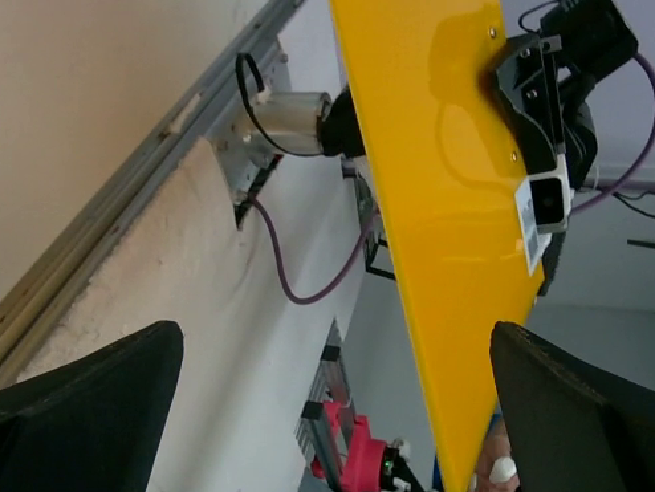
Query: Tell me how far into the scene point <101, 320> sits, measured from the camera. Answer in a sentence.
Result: It's about 36.4 cm away.
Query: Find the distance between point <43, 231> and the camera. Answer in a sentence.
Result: The depth is 31.8 cm.
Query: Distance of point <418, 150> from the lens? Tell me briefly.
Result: 23.4 cm from the camera.
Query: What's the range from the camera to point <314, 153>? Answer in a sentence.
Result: The depth is 54.5 cm.
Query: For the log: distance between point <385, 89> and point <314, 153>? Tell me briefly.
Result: 34.1 cm
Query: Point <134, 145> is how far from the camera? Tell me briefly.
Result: Somewhere near 39.2 cm.
